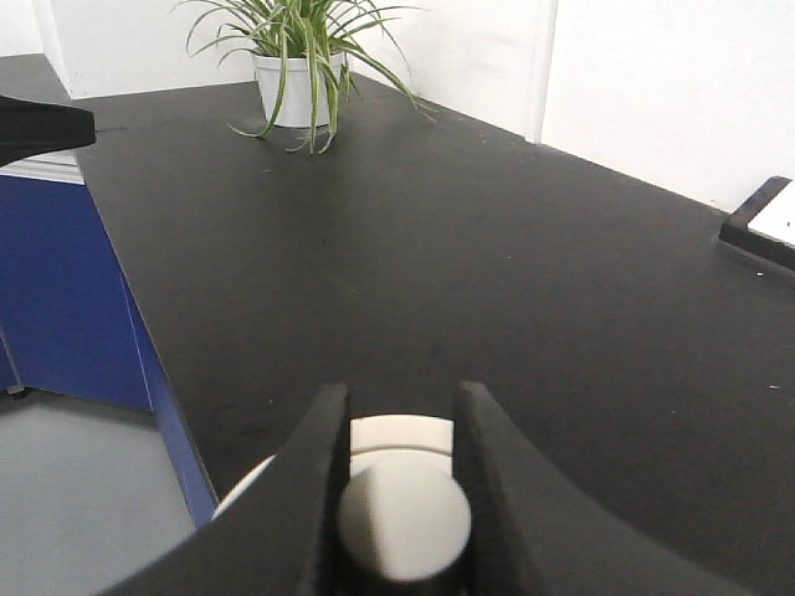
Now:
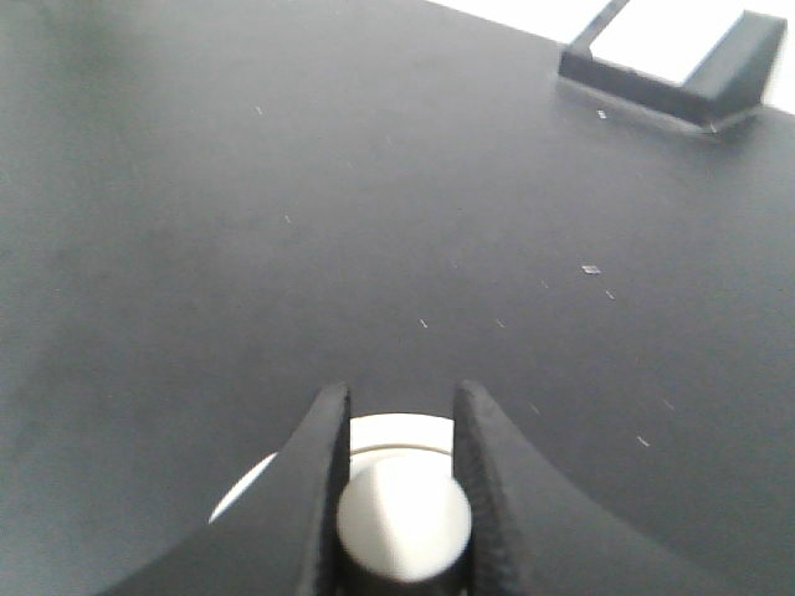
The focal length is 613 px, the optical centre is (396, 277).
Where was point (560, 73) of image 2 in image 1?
[721, 238]
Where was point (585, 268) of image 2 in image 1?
[772, 387]
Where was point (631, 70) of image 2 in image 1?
[781, 241]
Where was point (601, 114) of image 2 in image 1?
[757, 274]
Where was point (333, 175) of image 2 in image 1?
[580, 310]
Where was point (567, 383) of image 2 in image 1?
[769, 454]
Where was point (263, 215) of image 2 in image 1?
[546, 335]
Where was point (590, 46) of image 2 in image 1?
[746, 221]
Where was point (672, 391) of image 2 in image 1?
out of view
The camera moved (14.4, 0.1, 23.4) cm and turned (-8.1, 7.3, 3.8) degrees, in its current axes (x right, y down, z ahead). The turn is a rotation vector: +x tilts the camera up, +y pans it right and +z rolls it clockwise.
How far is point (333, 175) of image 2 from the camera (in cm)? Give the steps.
Match in image 1: (580, 310)
Lens distortion: small
Corrected for the turn = (580, 310) rotated by (8.1, -7.3, -3.8) degrees = (497, 214)
Disparity in x = 497 - 333 = 164 px
Pixels from centre = 497 - 396 = 101 px
Depth = (focal length * move right - pixels from centre * move ahead) / disparity = (613 * 14.4 - 101 * 23.4) / 164 = (8827.2 - 2363.4) / 164 = 6463.8 / 164 = 39.4 cm
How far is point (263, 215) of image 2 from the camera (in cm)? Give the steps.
Match in image 1: (546, 335)
Lens distortion: small
Corrected for the turn = (546, 335) rotated by (8.1, -7.3, -3.8) degrees = (466, 241)
Disparity in x = 466 - 263 = 203 px
Pixels from centre = 466 - 396 = 70 px
Depth = (focal length * move right - pixels from centre * move ahead) / disparity = (613 * 14.4 - 70 * 23.4) / 203 = (8827.2 - 1638) / 203 = 7189.2 / 203 = 35.4 cm
